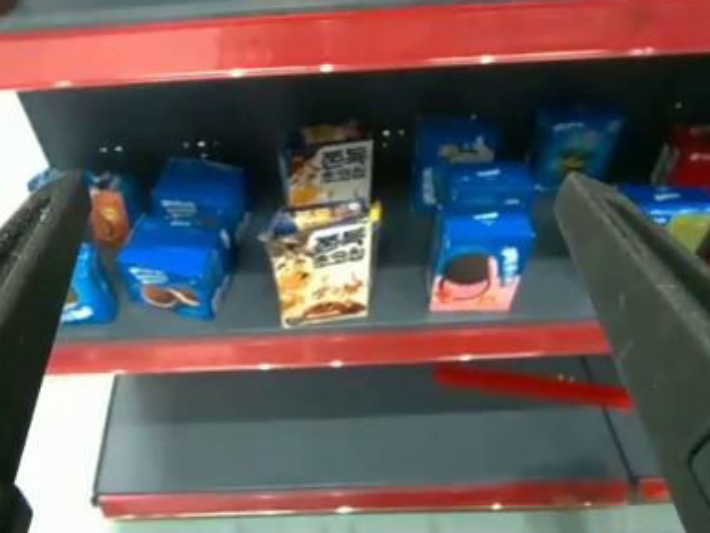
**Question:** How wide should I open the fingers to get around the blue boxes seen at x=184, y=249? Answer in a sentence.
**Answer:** The span of the blue boxes seen at x=184, y=249 from edge to edge is 13 centimeters.

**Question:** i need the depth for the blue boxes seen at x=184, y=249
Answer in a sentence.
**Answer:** In camera coordinates, the blue boxes seen at x=184, y=249 has a depth of 71 centimeters.

